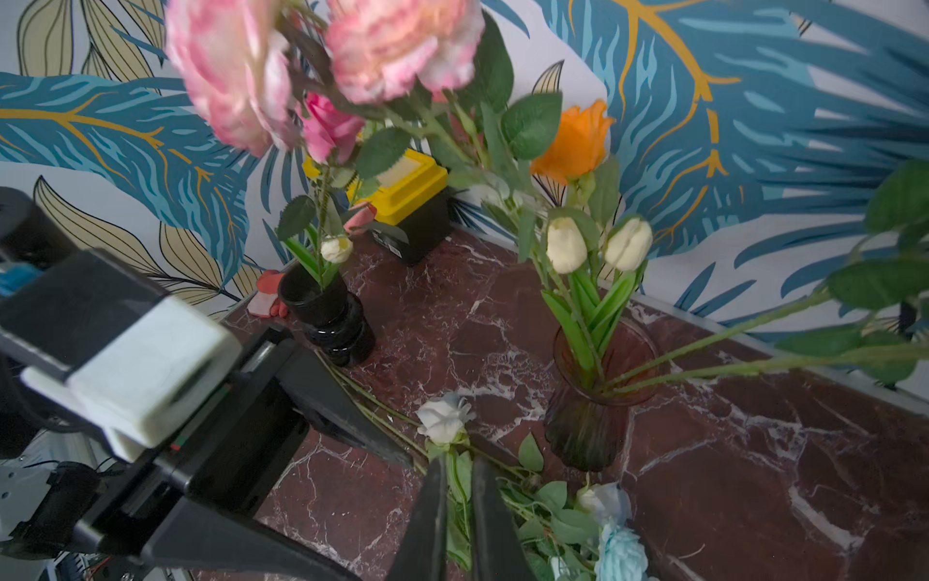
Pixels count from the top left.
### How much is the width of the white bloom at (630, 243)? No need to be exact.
3 cm.

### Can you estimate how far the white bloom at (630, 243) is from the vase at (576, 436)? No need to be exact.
24 cm.

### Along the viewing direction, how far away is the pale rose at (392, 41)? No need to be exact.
13 cm.

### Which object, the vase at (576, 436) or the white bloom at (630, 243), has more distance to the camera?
The vase.

